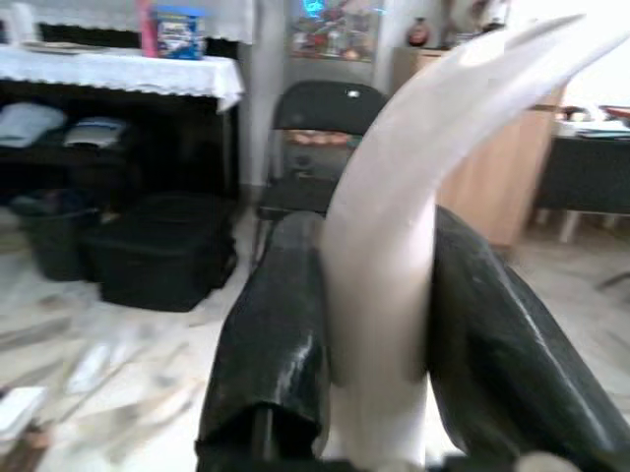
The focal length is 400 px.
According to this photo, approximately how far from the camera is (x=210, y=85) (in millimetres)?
1329

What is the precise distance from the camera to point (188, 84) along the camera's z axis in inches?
52.39

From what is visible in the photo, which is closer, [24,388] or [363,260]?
[363,260]

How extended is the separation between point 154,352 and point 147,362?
3.7 cm

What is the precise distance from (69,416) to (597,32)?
113.5cm

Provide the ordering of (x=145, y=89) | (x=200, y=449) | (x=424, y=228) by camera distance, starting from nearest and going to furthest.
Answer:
(x=424, y=228), (x=200, y=449), (x=145, y=89)

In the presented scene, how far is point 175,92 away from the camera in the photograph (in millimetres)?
1344

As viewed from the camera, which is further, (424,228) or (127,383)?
(127,383)

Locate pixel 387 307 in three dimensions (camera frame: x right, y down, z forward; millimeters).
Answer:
(12, 13, 68)

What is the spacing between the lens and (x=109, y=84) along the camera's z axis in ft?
4.389

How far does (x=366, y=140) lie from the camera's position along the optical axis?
7.5 centimetres

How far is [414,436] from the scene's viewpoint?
83 millimetres

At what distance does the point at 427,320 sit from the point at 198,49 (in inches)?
59.84

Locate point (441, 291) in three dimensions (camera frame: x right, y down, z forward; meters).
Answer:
(0.020, 0.010, 0.065)

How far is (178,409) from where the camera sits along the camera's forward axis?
940 mm

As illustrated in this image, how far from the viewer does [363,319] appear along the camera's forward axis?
0.069 m

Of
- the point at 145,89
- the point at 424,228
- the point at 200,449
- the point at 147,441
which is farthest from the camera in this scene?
the point at 145,89

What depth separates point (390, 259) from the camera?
2.54 inches

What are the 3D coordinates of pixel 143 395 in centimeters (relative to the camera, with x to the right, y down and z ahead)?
(-42.0, 40.5, 96.6)

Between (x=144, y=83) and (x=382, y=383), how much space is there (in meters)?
1.487

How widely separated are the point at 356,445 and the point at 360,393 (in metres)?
0.016

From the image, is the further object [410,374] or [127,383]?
[127,383]
